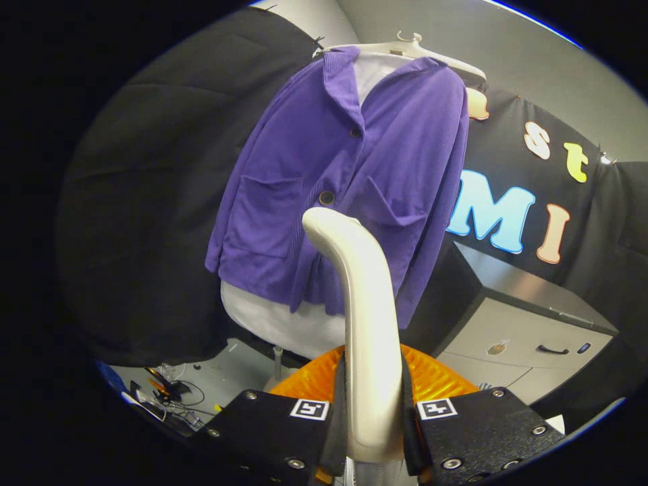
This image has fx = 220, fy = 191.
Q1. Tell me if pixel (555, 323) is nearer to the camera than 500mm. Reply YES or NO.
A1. YES

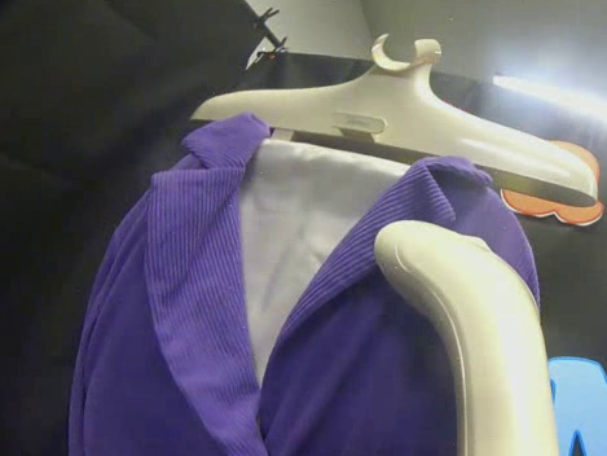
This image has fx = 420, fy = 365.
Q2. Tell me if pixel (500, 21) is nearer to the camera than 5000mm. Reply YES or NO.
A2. YES

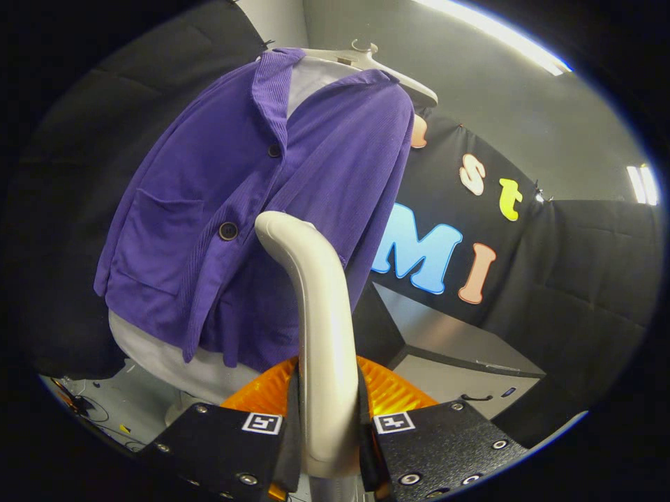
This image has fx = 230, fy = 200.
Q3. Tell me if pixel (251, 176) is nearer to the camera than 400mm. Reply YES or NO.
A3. YES

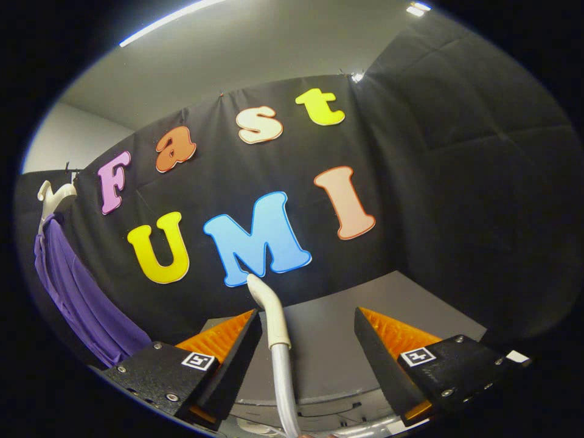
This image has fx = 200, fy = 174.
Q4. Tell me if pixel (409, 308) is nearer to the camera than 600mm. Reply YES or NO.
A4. YES

